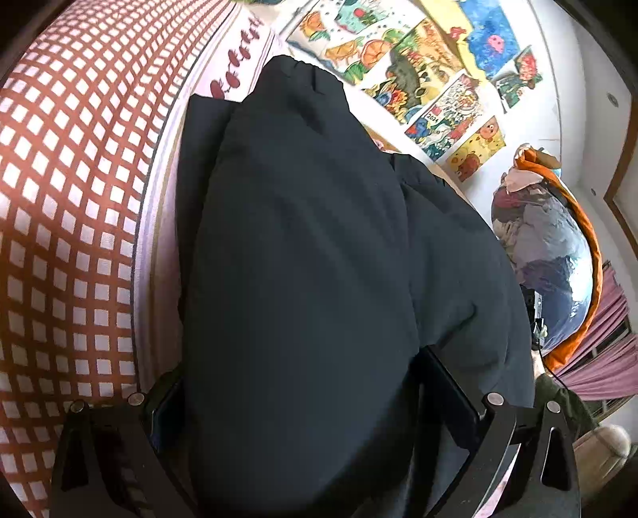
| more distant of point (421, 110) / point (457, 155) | point (457, 155) |
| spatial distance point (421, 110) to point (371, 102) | 207 mm |
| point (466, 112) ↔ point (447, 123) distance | 114 mm |
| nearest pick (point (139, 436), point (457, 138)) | point (139, 436) |
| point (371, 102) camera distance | 613 mm |
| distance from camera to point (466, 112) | 677 mm |
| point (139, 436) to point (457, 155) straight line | 1247 mm |
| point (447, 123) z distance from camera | 722 mm |
